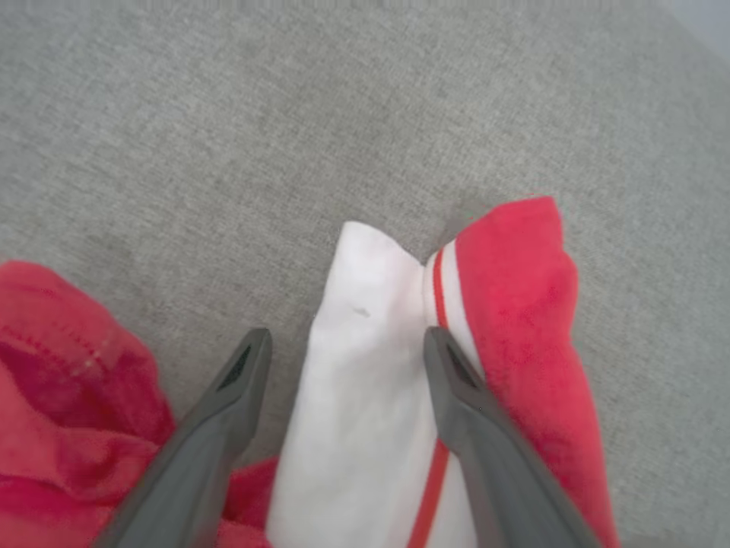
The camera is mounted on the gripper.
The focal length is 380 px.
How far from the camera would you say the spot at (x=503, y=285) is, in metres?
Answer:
Around 0.101 metres
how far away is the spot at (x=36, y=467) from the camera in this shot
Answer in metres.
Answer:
Around 0.063 metres
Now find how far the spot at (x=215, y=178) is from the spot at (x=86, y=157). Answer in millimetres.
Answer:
Around 35 millimetres
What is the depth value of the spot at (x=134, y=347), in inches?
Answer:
Around 3.3 inches
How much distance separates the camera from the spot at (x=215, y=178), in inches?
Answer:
Around 4.1 inches
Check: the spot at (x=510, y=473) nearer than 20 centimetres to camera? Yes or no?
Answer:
Yes
